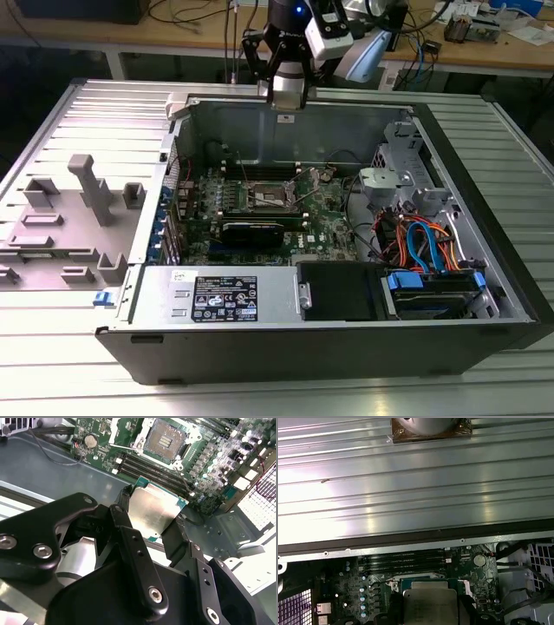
Q1. Depth difference? the spot at pixel (429, 465) vs. the spot at pixel (378, 595).
A1. My estimate is 5.5 centimeters.

Q2. Along the viewing direction, how far away is the cpu near (430, 610)?
A2. About 15.3 centimeters.

Q3. How far from the spot at pixel (304, 455) is the spot at pixel (327, 420)?
A3. Straight line: 8.8 centimeters.

Q4. From where this photo was taken, how far away is the spot at pixel (327, 420)?
A4. 40.2 centimeters.

